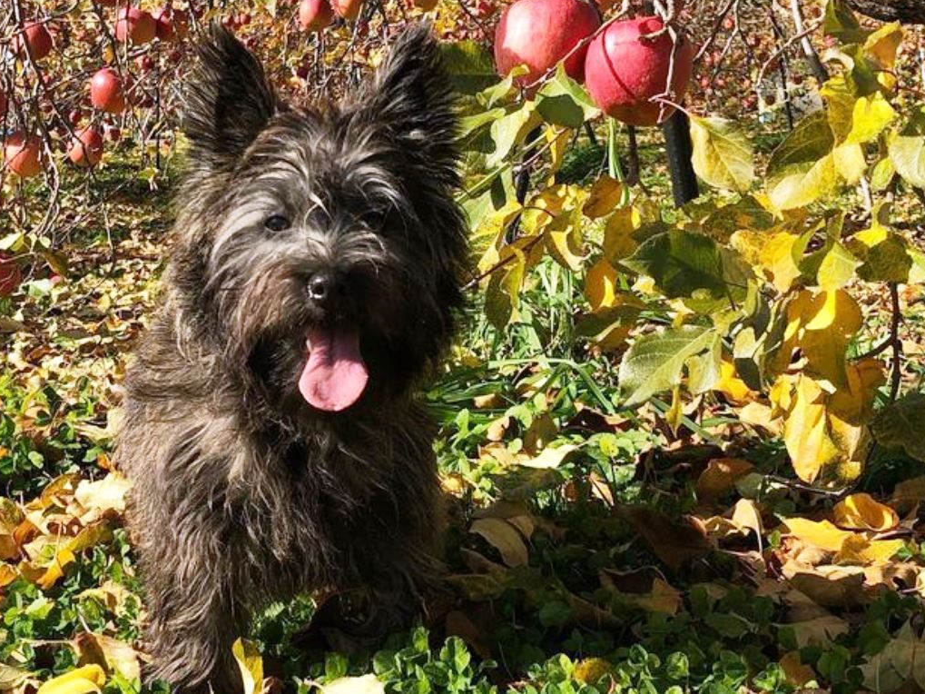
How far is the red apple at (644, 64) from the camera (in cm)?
170.8
